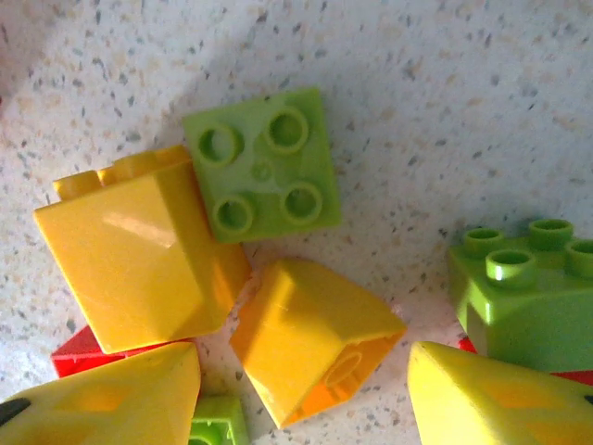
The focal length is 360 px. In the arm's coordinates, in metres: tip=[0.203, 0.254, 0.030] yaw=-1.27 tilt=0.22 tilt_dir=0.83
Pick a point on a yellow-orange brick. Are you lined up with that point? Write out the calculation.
Yellow-orange brick: at (311, 338)
Going straight down, the gripper lands at: (303, 360)
Gap right in the image ≈ 0.003 m
Gap up in the image ≈ 0.009 m
Image right, in the arm's axes = (cos(yaw), sin(yaw)) = (cos(-1.27), sin(-1.27)) = (0.296, -0.955)
Image up, in the arm's axes = (-sin(yaw), cos(yaw)) = (0.955, 0.296)
Move = gap right * image right + gap up * image up = 0.003 * (0.296, -0.955) + 0.009 * (0.955, 0.296) = (0.009, 0.000) m
Goal = tip + move = (0.203, 0.254) + (0.009, 0.000) = (0.212, 0.254) m
Distance to move = sqrt(0.009^2 + 0.000^2) = 0.009 m
Lined up (within 0.02 m)? 0.009 < 0.02, so yes
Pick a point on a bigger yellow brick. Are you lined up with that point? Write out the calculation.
Bigger yellow brick: at (139, 250)
Going straight down, the gripper lands at: (303, 360)
Gap right in the image ≈ -0.035 m
Gap up in the image ≈ 0.032 m
Image right, in the arm's axes = (cos(yaw), sin(yaw)) = (cos(-1.27), sin(-1.27)) = (0.296, -0.955)
Image up, in the arm's axes = (-sin(yaw), cos(yaw)) = (0.955, 0.296)
Move = gap right * image right + gap up * image up = -0.035 * (0.296, -0.955) + 0.032 * (0.955, 0.296) = (0.020, 0.043) m
Goal = tip + move = (0.203, 0.254) + (0.020, 0.043) = (0.223, 0.297) m
Distance to move = sqrt(0.020^2 + 0.043^2) = 0.047 m
Lined up (within 0.02 m)? 0.047 >= 0.02, so no
